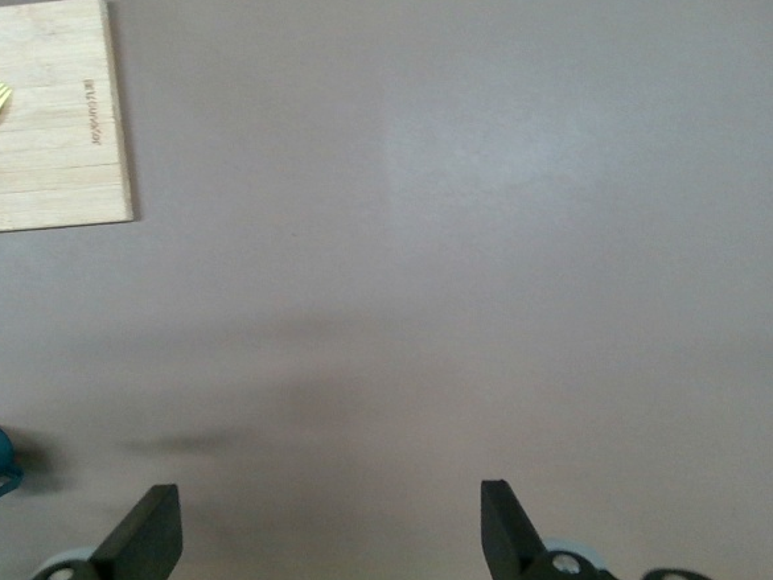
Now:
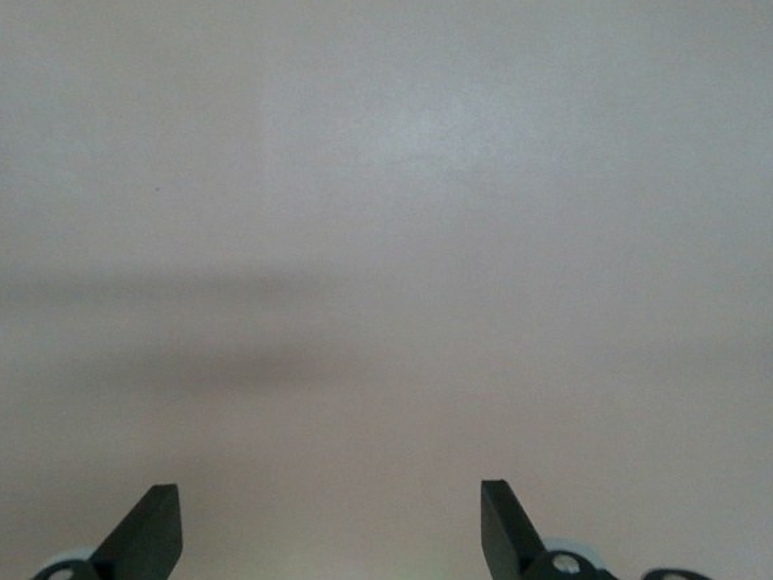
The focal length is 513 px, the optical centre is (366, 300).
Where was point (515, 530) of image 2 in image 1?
on the gripper
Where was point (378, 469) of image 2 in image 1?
[520, 491]
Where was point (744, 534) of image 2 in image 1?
out of view
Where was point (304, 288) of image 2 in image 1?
[436, 316]
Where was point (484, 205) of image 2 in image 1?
[608, 219]
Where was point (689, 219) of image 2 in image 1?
out of view
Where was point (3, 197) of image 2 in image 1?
[160, 255]
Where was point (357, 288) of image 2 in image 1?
[487, 311]
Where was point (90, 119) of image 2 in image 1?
[232, 178]
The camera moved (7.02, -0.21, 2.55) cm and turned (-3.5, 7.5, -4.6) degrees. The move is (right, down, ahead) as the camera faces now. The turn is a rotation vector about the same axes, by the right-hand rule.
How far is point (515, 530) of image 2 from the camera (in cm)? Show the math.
Same point in image 1: it moves with the camera, so can't triangulate
Depth ≈ 11.8 cm
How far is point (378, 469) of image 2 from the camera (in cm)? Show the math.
Same point in image 1: (520, 491)
Lens distortion: small
Corrected for the turn = (520, 491) rotated by (3.5, -7.5, 4.6) degrees = (433, 460)
Disparity in x = 433 - 378 = 55 px
Pixels from centre = 433 - 366 = 67 px
Depth = (focal length * move right - pixels from centre * move ahead) / disparity = (513 * 7.02 - 67 * 2.55) / 55 = (3601.26 - 170.85) / 55 = 3430.41 / 55 = 62.4 cm
